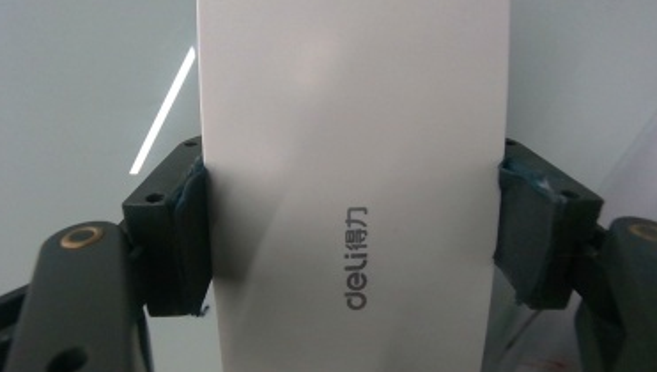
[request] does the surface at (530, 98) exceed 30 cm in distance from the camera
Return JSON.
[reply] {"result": false}
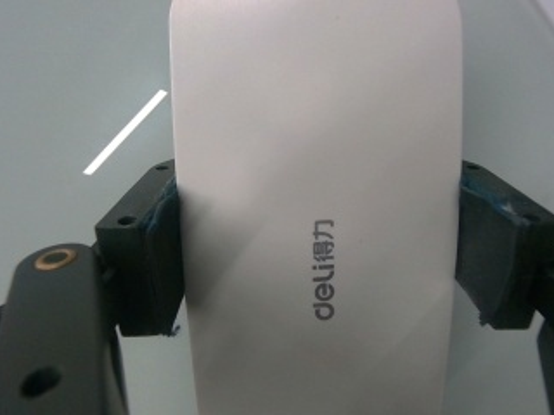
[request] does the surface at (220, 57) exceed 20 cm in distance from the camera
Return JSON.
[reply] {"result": false}
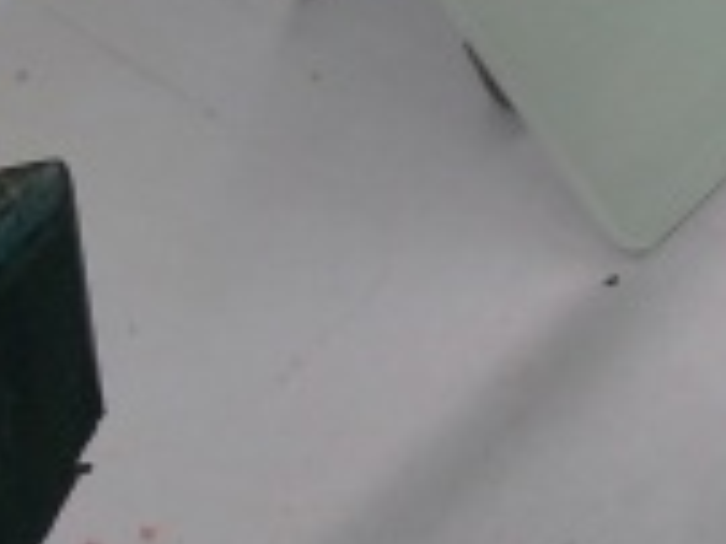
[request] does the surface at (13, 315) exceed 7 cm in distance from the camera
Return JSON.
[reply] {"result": true}
